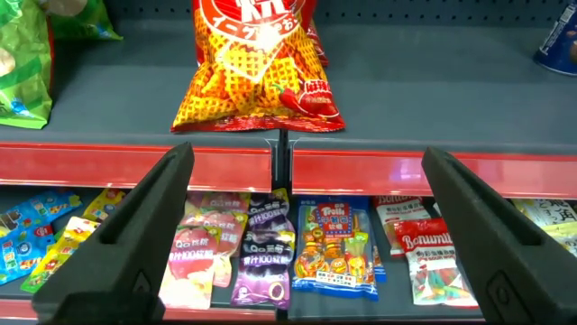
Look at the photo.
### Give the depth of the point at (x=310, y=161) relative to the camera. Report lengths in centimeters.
Maybe 25.8 centimeters.

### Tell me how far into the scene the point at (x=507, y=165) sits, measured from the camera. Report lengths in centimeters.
The camera is 25.8 centimeters from the point at (x=507, y=165).

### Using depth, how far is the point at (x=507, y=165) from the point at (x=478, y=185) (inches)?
About 8.1 inches, straight-line.

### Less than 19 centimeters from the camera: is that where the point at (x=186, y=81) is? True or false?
False.

